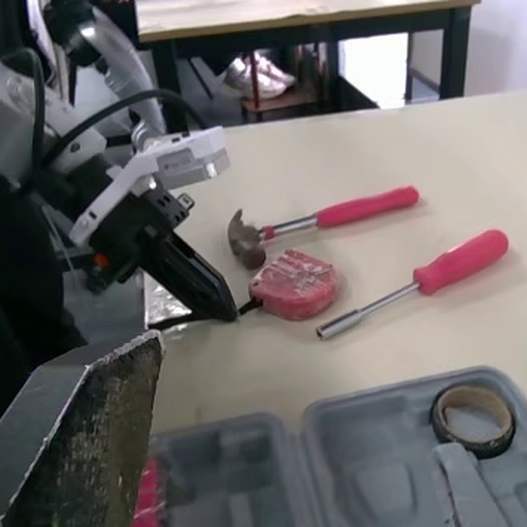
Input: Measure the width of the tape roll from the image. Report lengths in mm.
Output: Approximately 43 millimetres.
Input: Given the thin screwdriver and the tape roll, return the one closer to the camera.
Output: The tape roll.
